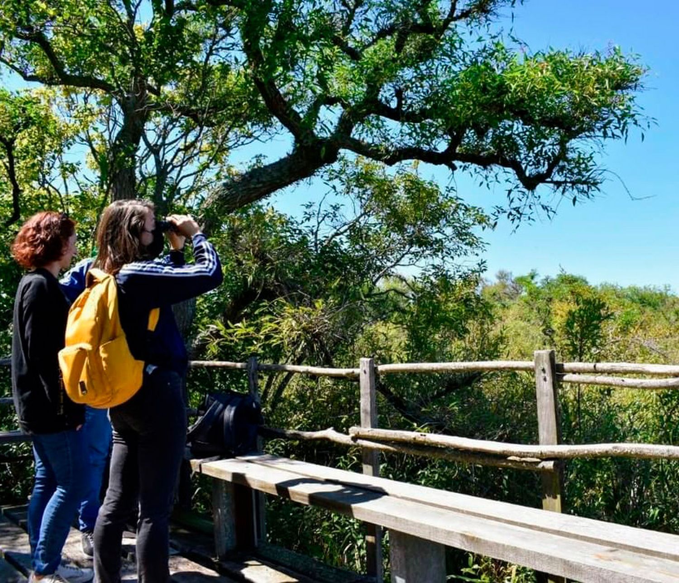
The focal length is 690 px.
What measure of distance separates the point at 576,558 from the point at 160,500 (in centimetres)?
151

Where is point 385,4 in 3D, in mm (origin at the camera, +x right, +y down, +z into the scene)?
(480, -2972, 7168)

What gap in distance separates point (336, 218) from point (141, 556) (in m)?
5.18

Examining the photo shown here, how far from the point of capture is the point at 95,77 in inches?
289

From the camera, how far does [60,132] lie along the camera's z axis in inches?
299

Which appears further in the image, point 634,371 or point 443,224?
point 443,224

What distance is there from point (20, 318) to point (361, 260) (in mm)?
4538

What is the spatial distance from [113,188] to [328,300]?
247cm

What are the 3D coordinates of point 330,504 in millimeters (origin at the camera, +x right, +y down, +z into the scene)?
(-39, 939, 3055)

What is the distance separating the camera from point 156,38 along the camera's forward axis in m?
6.27

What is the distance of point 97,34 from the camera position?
6.30 meters

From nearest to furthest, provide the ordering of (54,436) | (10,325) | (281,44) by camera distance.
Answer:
1. (54,436)
2. (281,44)
3. (10,325)

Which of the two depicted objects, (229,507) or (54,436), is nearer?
(54,436)

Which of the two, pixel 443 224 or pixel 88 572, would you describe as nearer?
pixel 88 572

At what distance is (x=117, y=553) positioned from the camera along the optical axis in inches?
109

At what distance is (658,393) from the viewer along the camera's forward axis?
6.11m

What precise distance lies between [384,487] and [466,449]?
1.10 m

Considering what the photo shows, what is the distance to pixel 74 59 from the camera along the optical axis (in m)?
6.72

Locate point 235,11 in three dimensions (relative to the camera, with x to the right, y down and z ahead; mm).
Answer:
(-987, -2658, 6578)

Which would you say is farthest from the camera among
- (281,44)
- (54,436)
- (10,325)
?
(10,325)

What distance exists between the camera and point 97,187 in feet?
24.8

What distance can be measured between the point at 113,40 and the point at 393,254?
134 inches

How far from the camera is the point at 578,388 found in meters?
6.18
